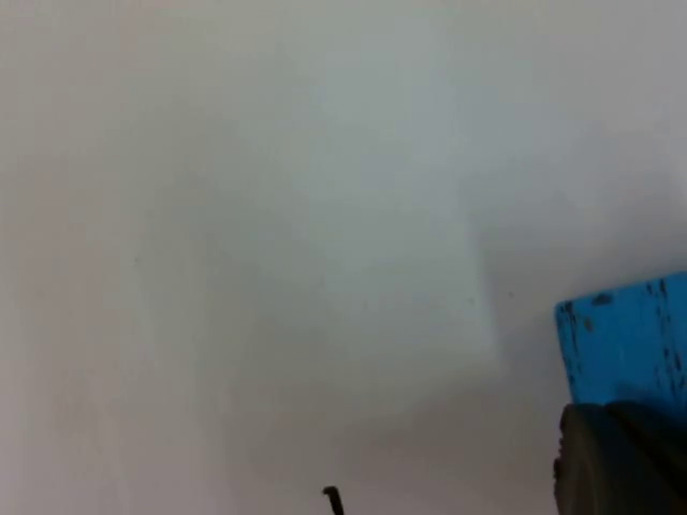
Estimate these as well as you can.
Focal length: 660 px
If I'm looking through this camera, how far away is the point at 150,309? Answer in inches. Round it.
approximately 5 inches

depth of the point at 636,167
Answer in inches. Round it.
approximately 6 inches

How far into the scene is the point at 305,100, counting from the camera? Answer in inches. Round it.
approximately 6 inches

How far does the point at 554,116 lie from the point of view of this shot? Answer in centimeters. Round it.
approximately 16 centimeters

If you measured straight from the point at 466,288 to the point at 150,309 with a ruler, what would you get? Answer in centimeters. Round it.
approximately 7 centimeters

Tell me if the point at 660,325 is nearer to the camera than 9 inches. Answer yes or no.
yes

